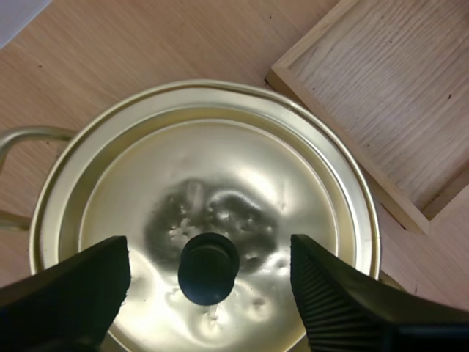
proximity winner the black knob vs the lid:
the black knob
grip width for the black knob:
2.3 cm
